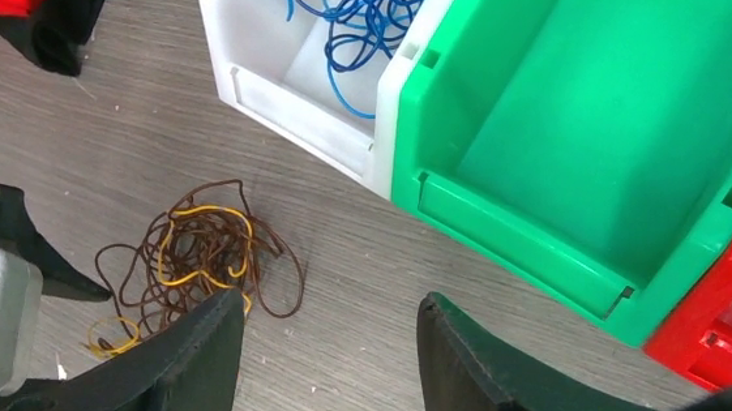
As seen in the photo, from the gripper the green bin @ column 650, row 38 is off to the right.
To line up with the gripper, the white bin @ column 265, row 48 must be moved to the right in this image.
